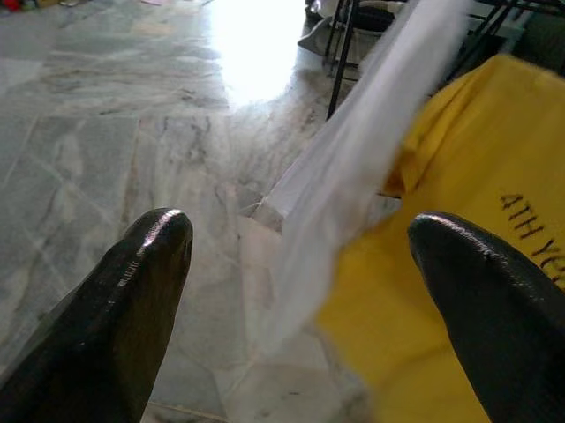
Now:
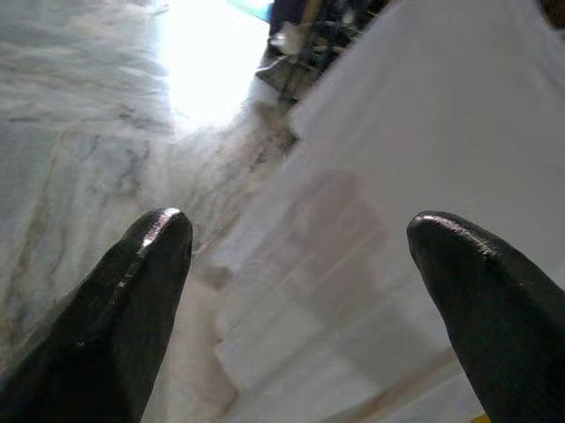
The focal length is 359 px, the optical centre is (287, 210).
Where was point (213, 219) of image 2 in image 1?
[271, 175]
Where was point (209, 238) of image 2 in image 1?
[270, 191]
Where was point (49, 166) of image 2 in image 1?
[133, 145]
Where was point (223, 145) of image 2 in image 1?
[274, 112]
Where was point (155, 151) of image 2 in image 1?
[215, 124]
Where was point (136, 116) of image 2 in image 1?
[196, 97]
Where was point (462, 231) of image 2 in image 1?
on the gripper
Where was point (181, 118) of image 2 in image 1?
[234, 93]
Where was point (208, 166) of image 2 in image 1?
[263, 131]
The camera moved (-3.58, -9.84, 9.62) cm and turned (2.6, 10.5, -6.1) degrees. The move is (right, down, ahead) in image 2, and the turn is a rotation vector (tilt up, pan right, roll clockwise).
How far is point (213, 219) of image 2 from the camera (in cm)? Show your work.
Match in image 1: (271, 175)
Lens distortion: small
With the camera's turn undone = (271, 175) rotated by (-2.6, -10.5, 6.1) degrees = (207, 186)
Shift in y = 186 - 219 = -33 px
Pixels from centre = 186 - 210 = -24 px
Depth = (focal length × move down - pixels from centre × move ahead) / shift = (359 × (-9.84) - (-24) × 9.62) / (-33) = (-3532.56 - (-230.88)) / (-33) = -3301.68 / (-33) = 100.1 cm
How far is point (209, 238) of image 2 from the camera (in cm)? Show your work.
Match in image 1: (270, 191)
Lens distortion: small
With the camera's turn undone = (270, 191) rotated by (-2.6, -10.5, 6.1) degrees = (204, 202)
Shift in y = 202 - 238 = -36 px
Pixels from centre = 202 - 210 = -8 px
Depth = (focal length × move down - pixels from centre × move ahead) / shift = (359 × (-9.84) - (-8) × 9.62) / (-36) = (-3532.56 - (-76.96)) / (-36) = -3455.6 / (-36) = 96.0 cm
